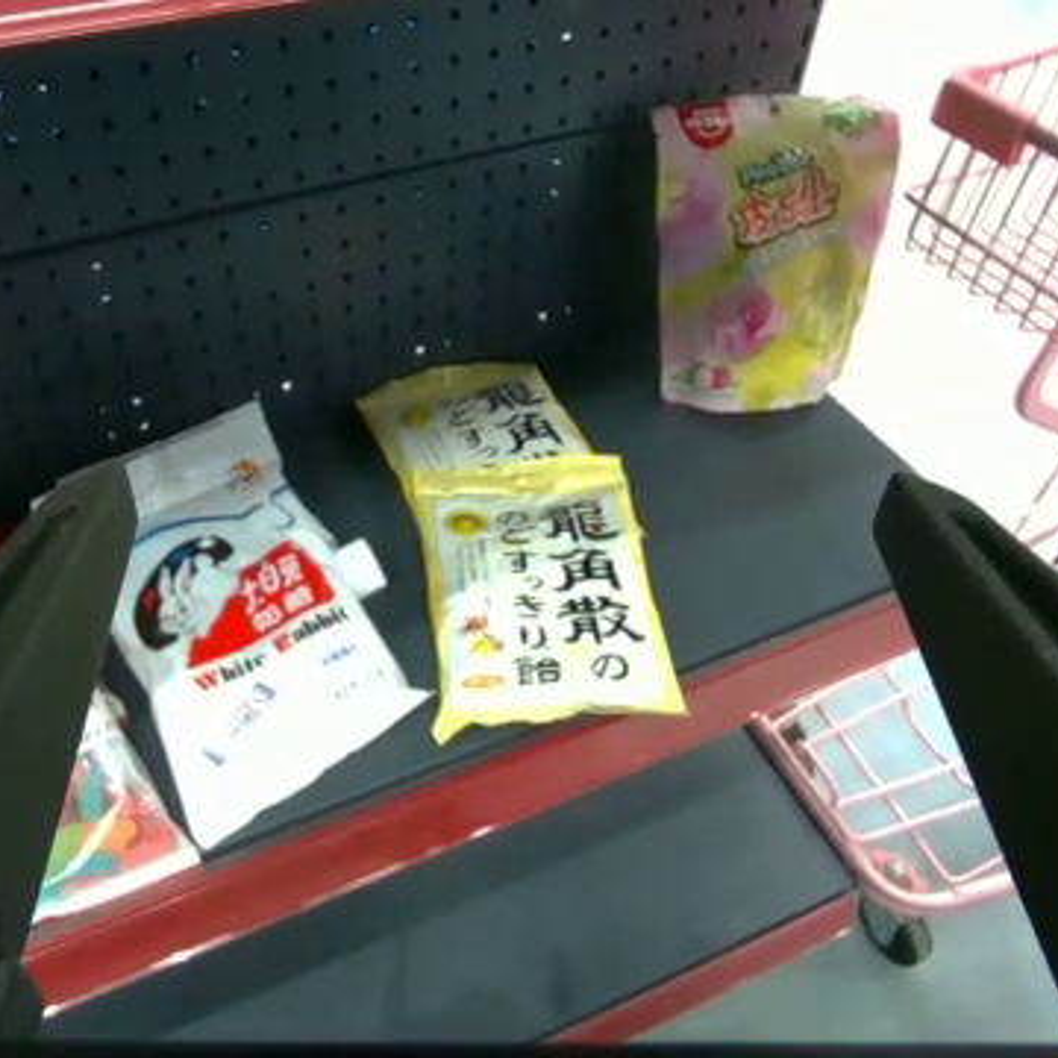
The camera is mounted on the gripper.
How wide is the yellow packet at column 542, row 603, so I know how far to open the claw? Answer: Close to 12.4 centimetres.
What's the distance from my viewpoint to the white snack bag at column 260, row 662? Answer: Roughly 49.4 centimetres.
